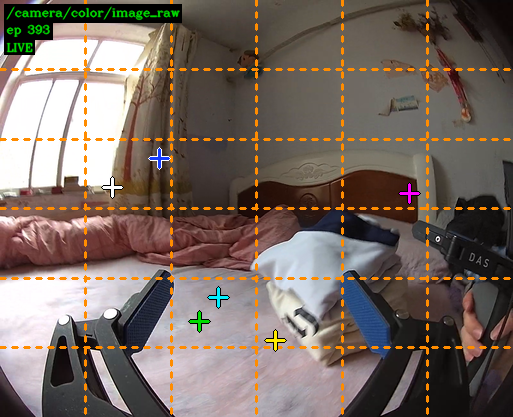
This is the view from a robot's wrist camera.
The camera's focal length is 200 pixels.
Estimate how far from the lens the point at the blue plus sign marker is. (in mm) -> Roughly 1099 mm.
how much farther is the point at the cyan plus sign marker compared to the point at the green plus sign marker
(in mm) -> Approximately 119 mm.
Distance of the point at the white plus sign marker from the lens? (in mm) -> It's about 964 mm away.
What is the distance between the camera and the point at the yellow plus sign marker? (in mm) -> It's about 300 mm away.
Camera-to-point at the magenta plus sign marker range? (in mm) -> Maybe 741 mm.
